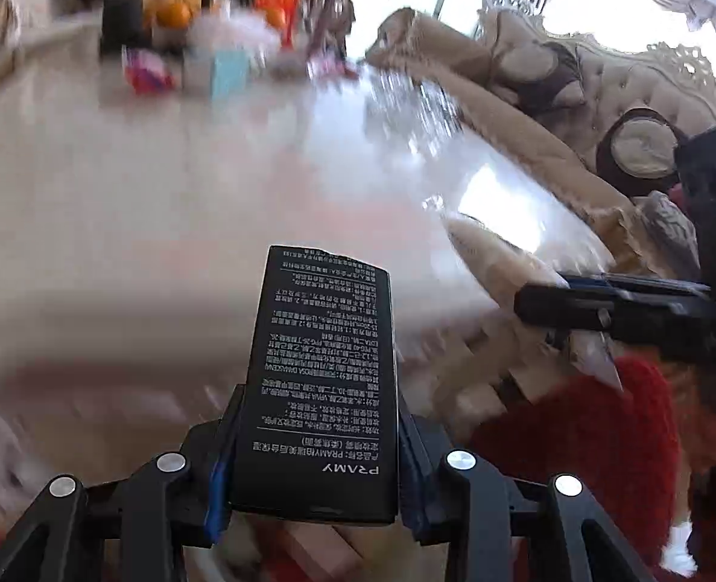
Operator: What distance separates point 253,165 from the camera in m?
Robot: Around 0.263 metres.
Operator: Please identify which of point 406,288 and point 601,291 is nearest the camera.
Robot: Point 601,291.
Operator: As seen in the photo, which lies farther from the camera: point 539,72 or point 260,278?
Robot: Point 539,72.
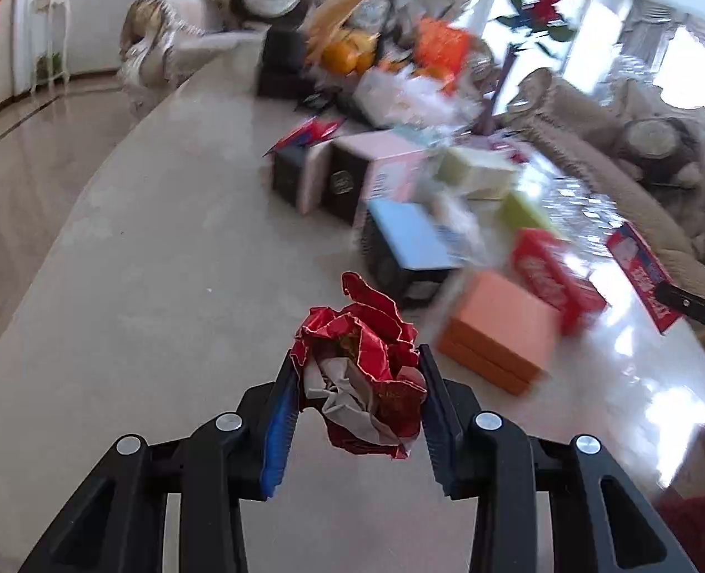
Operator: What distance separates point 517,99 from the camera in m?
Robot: Around 1.297 metres.
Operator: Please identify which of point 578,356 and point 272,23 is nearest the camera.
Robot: Point 578,356.
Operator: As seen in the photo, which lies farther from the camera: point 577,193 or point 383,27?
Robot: Point 383,27.
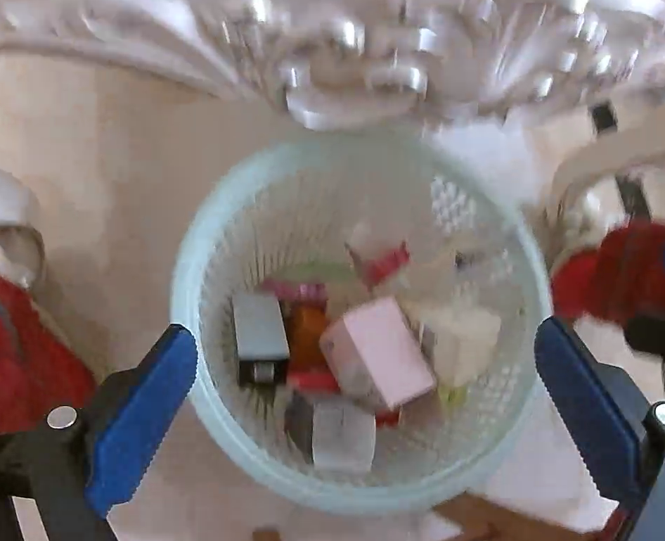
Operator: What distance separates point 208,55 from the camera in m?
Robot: Around 0.158 metres.
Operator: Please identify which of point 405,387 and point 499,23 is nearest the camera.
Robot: Point 499,23.
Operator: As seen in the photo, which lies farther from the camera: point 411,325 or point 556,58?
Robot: Point 411,325.
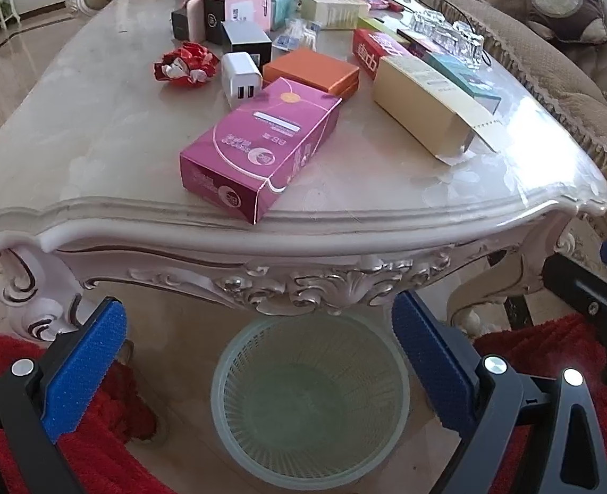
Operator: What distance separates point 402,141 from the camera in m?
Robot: Around 0.256 metres.
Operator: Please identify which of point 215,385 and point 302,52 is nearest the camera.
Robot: Point 302,52.
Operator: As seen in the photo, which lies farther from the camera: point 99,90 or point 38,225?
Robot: Point 99,90.
